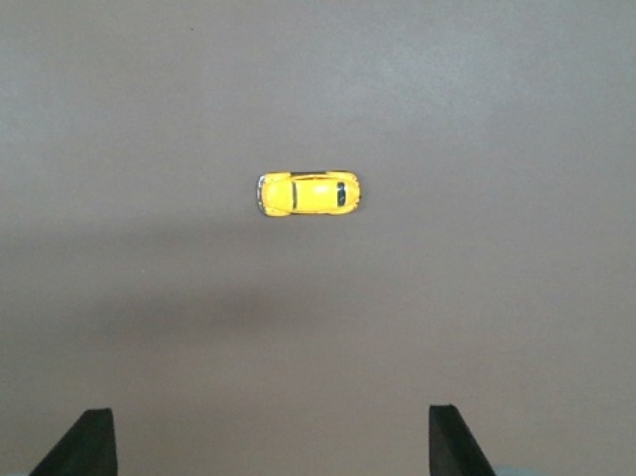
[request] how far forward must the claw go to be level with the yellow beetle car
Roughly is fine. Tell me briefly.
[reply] 40 centimeters ahead.
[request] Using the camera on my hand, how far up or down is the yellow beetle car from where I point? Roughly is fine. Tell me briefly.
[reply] Nudge it 4 centimeters up.
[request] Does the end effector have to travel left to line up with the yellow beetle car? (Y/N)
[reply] N.
